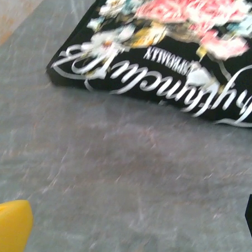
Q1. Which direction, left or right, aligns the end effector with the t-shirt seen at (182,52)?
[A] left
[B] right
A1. B

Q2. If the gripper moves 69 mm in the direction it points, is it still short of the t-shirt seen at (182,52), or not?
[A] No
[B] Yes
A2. B

